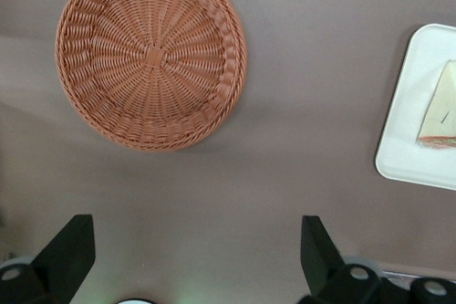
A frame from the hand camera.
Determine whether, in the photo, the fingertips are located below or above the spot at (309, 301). The fingertips appear above the spot at (309, 301) in the photo.
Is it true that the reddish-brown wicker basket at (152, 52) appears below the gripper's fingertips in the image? No.
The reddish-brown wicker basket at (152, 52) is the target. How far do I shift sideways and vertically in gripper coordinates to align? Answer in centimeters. You'd move 10.6 cm left and 7.2 cm up.
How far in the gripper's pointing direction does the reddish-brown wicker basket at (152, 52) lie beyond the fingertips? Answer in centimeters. Looks like 42.9 cm.
